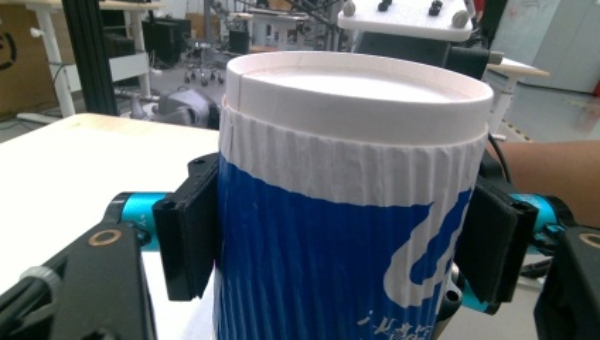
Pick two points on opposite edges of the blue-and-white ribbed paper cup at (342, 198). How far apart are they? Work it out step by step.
Physical span ≈ 6.0 cm
Opposite edges: (218, 194), (467, 202)
Span in the image = √((467 − 218)² + (202 − 194)²) = 249 px
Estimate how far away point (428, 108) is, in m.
0.06
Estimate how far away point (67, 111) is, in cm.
187.2
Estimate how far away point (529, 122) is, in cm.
309.3
